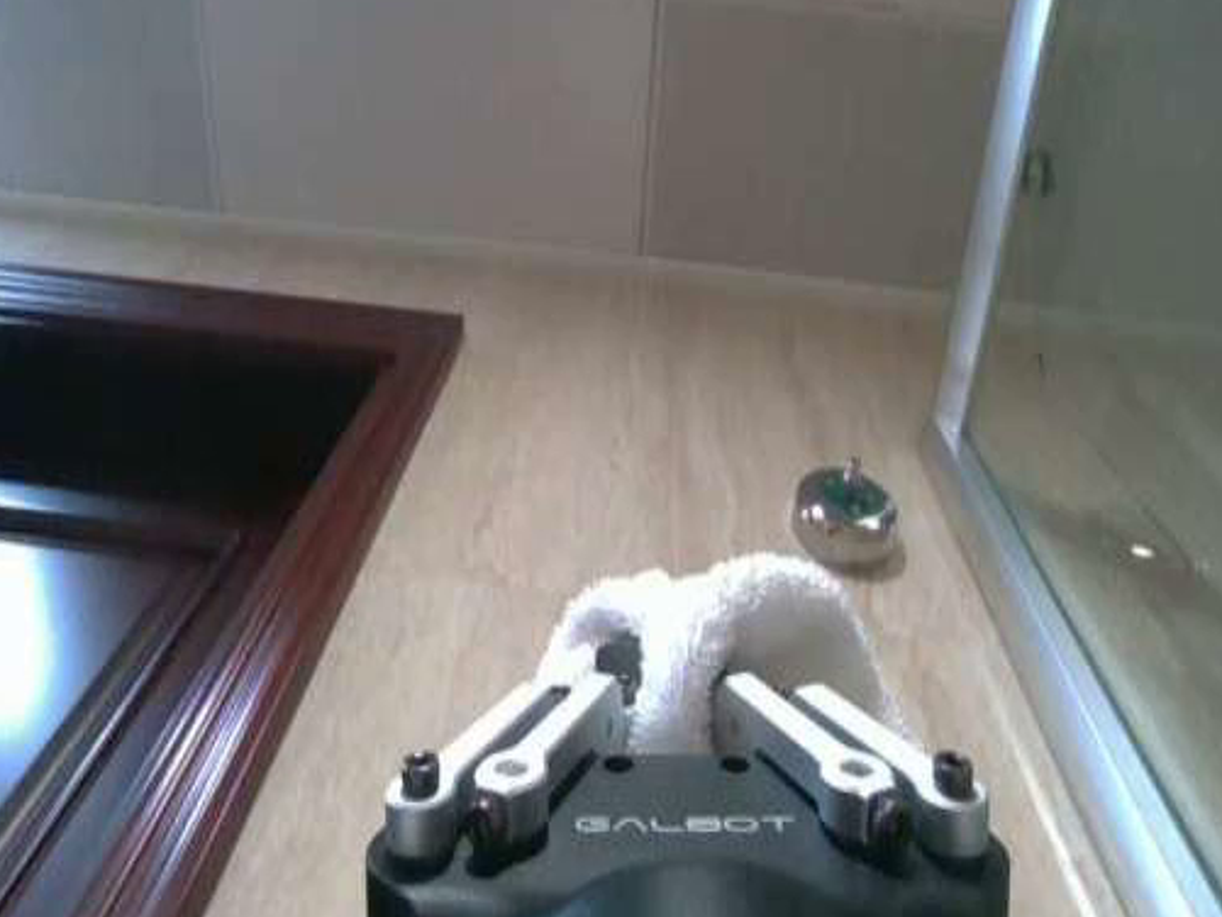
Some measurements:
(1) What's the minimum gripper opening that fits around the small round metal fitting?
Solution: 0.088 metres
